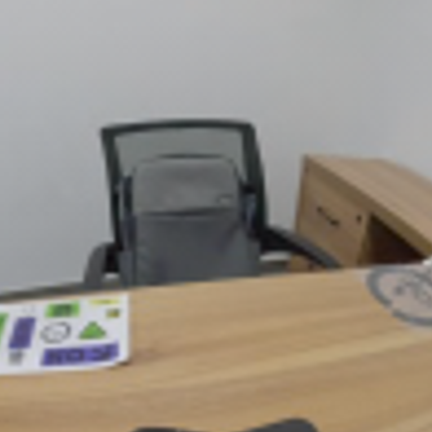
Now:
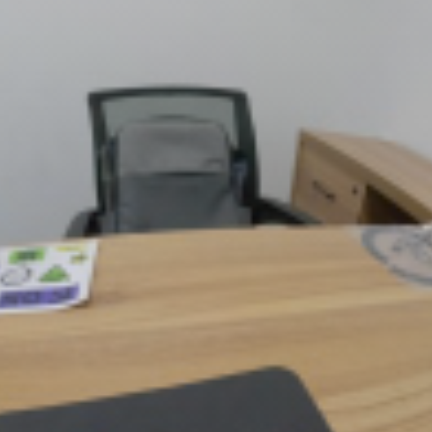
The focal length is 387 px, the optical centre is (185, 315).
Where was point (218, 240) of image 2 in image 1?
[238, 291]
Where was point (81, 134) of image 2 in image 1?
[90, 161]
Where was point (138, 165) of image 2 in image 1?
[153, 204]
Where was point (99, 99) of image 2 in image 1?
[111, 134]
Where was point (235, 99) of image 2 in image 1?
[243, 130]
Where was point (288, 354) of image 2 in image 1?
[305, 405]
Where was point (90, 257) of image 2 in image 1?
[124, 312]
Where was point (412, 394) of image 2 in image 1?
out of view
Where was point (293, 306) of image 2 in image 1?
[308, 358]
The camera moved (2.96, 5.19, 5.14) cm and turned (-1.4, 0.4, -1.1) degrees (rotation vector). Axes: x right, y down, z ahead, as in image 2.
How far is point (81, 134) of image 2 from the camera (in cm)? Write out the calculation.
Match in image 1: (90, 161)
Lens distortion: too large to triangulate
Estimated depth ≈ 136.6 cm
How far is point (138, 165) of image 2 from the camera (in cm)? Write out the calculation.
Match in image 1: (153, 204)
Lens distortion: too large to triangulate
Estimated depth ≈ 78.9 cm
